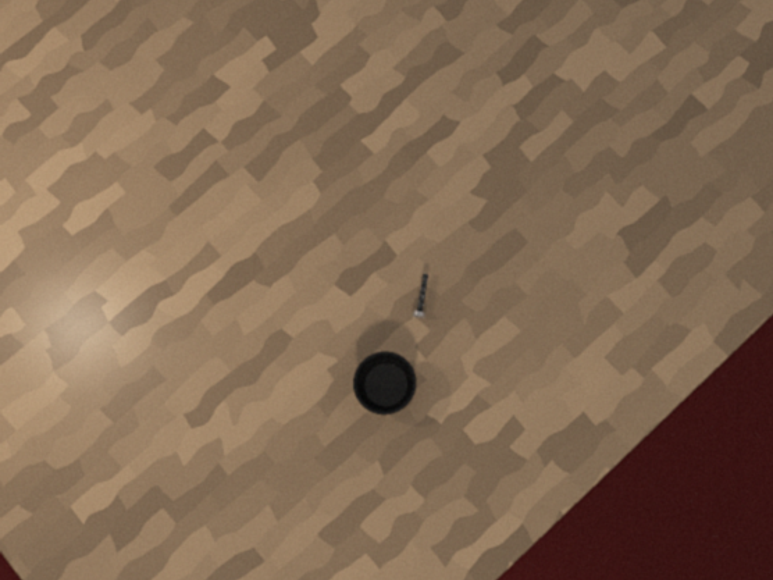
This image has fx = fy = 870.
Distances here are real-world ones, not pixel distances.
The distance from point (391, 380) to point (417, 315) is 0.063 meters.
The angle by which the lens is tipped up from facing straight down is 12 deg.
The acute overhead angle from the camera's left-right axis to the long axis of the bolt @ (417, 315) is 80 deg.
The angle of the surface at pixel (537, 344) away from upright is 90 deg.
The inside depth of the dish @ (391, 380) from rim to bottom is 0.017 meters.
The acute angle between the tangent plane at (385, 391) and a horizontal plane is 0 deg.
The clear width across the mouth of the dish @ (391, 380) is 0.050 meters.
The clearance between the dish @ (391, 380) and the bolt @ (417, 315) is 0.041 meters.
